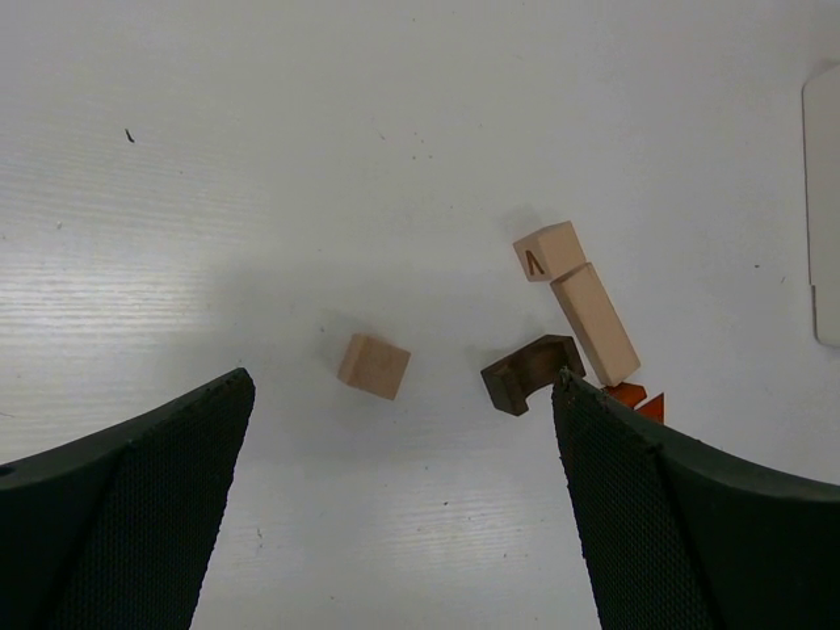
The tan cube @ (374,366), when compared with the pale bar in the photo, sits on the left.
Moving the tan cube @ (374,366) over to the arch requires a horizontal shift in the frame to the right.
